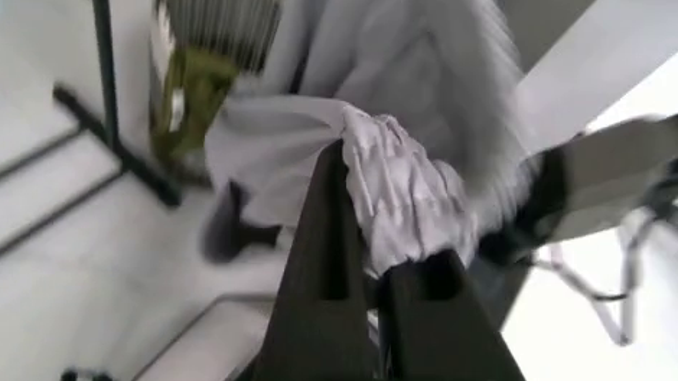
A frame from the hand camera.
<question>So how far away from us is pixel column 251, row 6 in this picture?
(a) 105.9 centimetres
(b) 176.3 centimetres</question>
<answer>a</answer>
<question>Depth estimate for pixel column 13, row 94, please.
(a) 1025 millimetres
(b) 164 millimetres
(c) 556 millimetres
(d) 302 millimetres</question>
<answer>a</answer>
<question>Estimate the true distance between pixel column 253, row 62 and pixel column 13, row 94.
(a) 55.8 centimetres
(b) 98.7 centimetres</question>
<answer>a</answer>
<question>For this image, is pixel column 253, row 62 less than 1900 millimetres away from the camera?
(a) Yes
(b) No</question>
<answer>a</answer>
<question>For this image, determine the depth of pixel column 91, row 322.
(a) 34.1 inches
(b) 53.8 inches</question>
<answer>a</answer>
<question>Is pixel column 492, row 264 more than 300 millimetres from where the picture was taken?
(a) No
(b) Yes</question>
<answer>b</answer>
